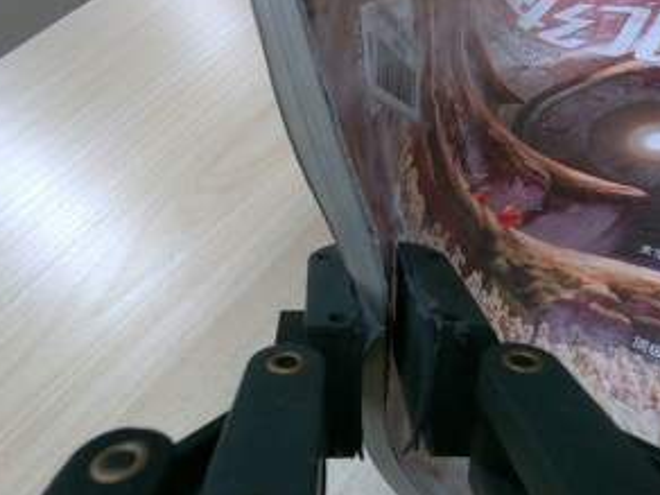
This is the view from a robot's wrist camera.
Going by depth from the camera, is the spot at pixel x=46, y=150 the nearer one relative to the spot at pixel x=28, y=435? Answer yes or no. Answer: No
Is it the spot at pixel x=157, y=184 or the magazine located at x=582, y=168 that's closer to the camera? Answer: The nearer one is the magazine located at x=582, y=168.
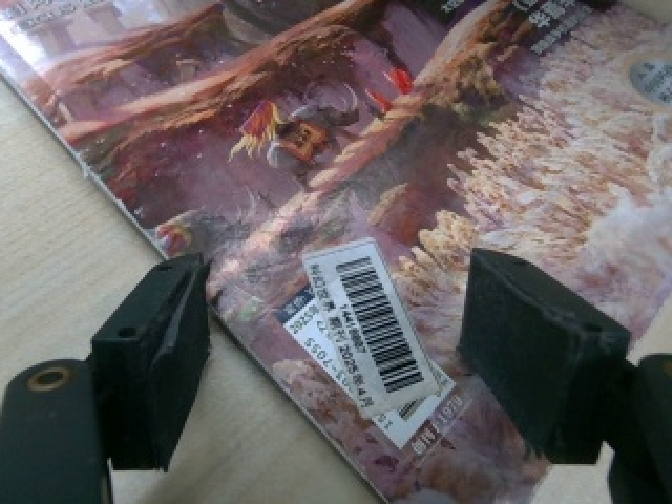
Going by depth from the camera, is the spot at pixel x=534, y=427 the nearer one relative to the spot at pixel x=93, y=215? Answer yes or no. Answer: Yes
Is it the barcode label located at x=368, y=326 or the spot at pixel x=603, y=349 that's closer to the camera? Answer: The nearer one is the spot at pixel x=603, y=349.
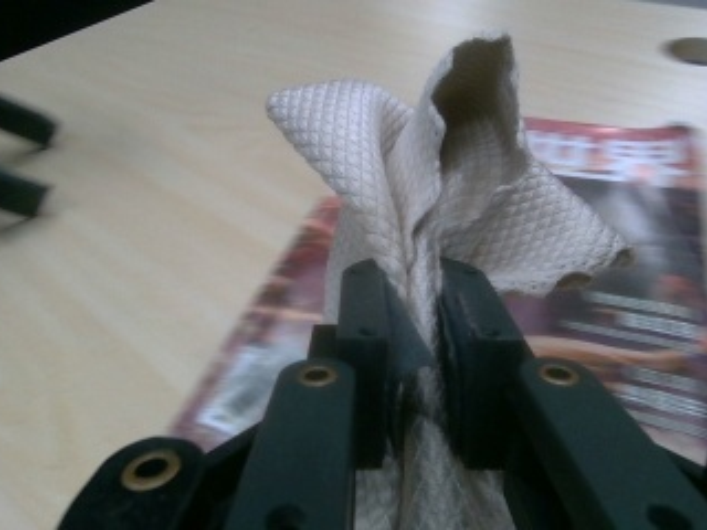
Going by depth from the camera, is the magazine located at x=648, y=299 the nearer one relative to the spot at pixel x=297, y=177? Answer yes or no. Answer: Yes
Is it the spot at pixel x=111, y=343 or the spot at pixel x=692, y=444 that's closer to the camera? Answer: The nearer one is the spot at pixel x=692, y=444.
